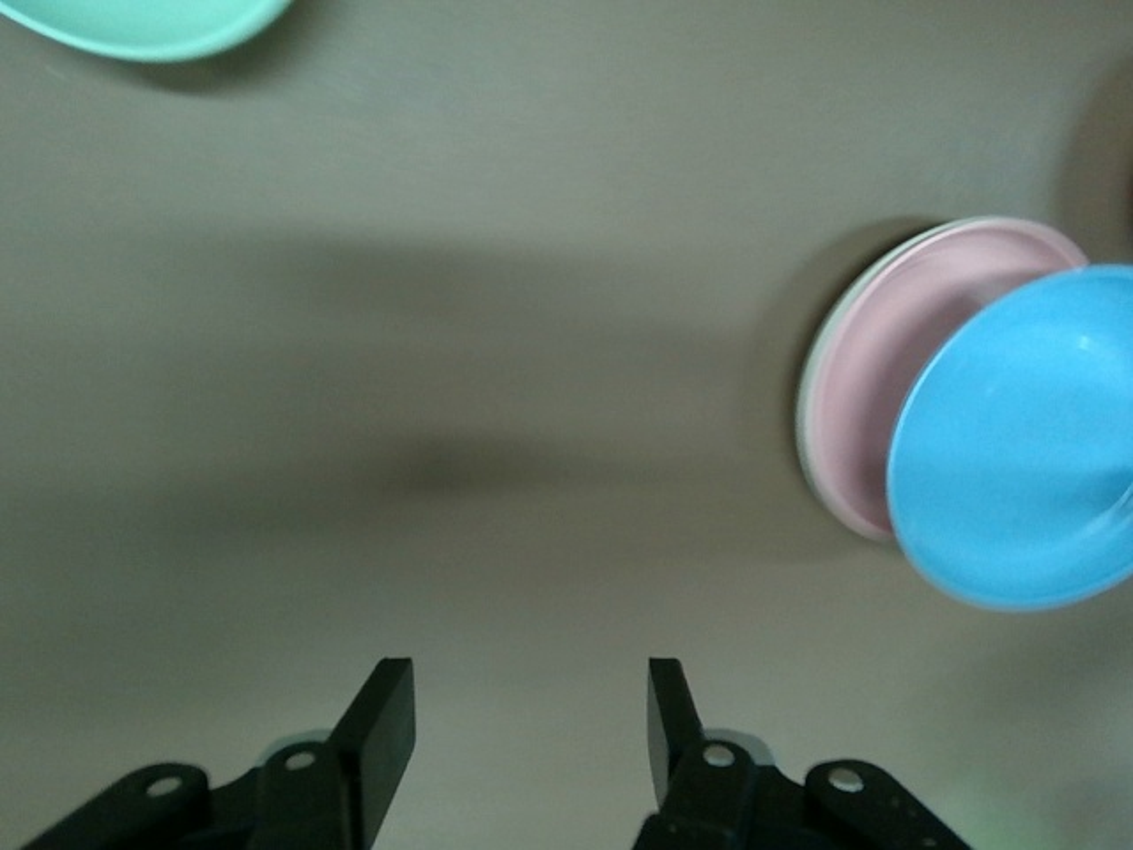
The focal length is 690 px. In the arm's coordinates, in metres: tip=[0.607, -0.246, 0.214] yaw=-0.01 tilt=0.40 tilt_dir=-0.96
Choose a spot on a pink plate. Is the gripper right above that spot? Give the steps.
Pink plate: at (875, 390)
Where the gripper would land: (449, 391)
Offset right in the image ≈ 0.252 m
Offset up in the image ≈ -0.023 m
Image right, in the arm's axes = (cos(yaw), sin(yaw)) = (cos(-0.01), sin(-0.01)) = (1.000, -0.010)
Image up, in the arm's axes = (-sin(yaw), cos(yaw)) = (0.010, 1.000)
Move = offset right × image right + offset up × image up = 0.252 × (1.000, -0.010) + (-0.023) × (0.010, 1.000) = (0.252, -0.026) m
New position = tip + move = (0.607, -0.246) + (0.252, -0.026) = (0.859, -0.272) m
Length of the move = √(0.252² + (-0.026)²) = 0.253 m
Lined up (within 0.02 m)? 0.253 ≥ 0.02, so no
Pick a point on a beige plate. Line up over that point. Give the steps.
Beige plate: at (808, 417)
Where the gripper would land: (449, 391)
Offset right in the image ≈ 0.205 m
Offset up in the image ≈ -0.033 m
Image right, in the arm's axes = (cos(yaw), sin(yaw)) = (cos(-0.01), sin(-0.01)) = (1.000, -0.010)
Image up, in the arm's axes = (-sin(yaw), cos(yaw)) = (0.010, 1.000)
Move = offset right × image right + offset up × image up = 0.205 × (1.000, -0.010) + (-0.033) × (0.010, 1.000) = (0.205, -0.035) m
New position = tip + move = (0.607, -0.246) + (0.205, -0.035) = (0.812, -0.281) m
Length of the move = √(0.205² + (-0.035)²) = 0.208 m
Lined up already (within 0.02 m)? 0.208 ≥ 0.02, so no
